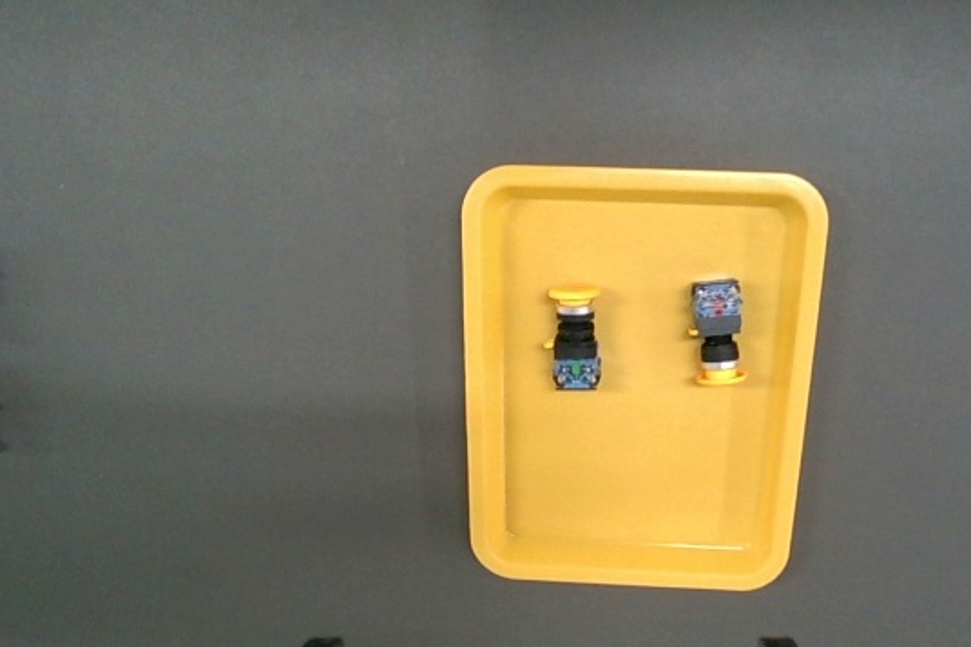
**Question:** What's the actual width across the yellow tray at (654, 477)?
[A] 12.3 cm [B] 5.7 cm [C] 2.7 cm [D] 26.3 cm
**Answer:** [D]

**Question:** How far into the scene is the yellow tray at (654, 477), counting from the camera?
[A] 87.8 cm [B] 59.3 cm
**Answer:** [B]

